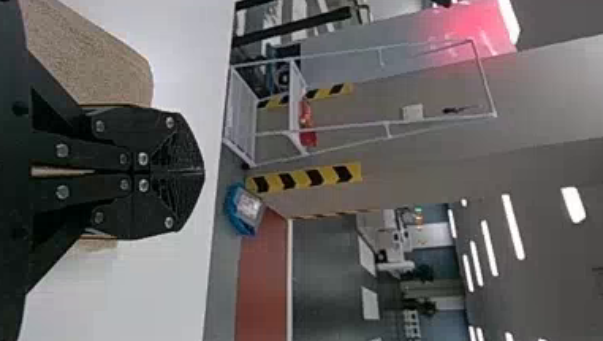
Operator: Camera distance of the towel at pixel <95, 61>? Tell me briefly.
Robot: Around 1.0 feet.
Operator: Camera distance of the spot at pixel <390, 92>? Tell me briefly.
Robot: Around 7.4 feet.
Operator: Camera distance of the spot at pixel <233, 226>? Tell me briefly.
Robot: Around 7.1 feet.
Operator: Camera distance of the spot at pixel <220, 316>? Tell me briefly.
Robot: Around 6.4 feet.
Operator: Camera distance of the spot at pixel <459, 49>? Tell me briefly.
Robot: Around 7.2 feet.
Operator: Camera distance of the spot at pixel <573, 159>? Tell me briefly.
Robot: Around 6.3 feet.
Operator: depth from camera for the spot at pixel <474, 167>
Tell me briefly.
Robot: Estimated at 6.6 feet.
Operator: The spot at pixel <554, 54>: more than 10 feet from the lens or not? Reply YES or NO.
Robot: NO
